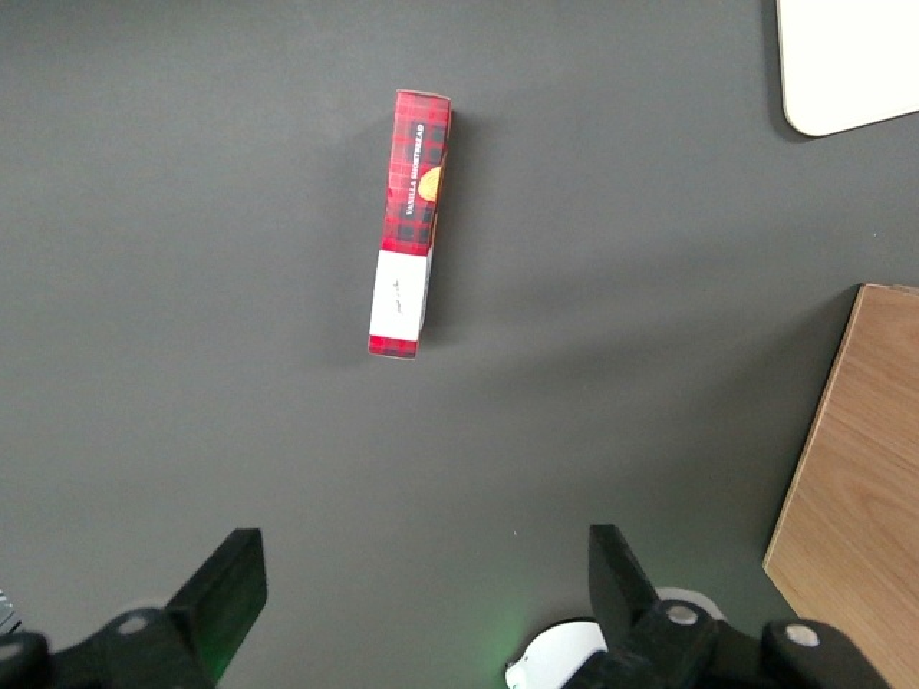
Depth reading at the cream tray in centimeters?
49.4cm
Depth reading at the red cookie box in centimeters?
44.5cm
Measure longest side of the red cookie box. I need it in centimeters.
21.0cm
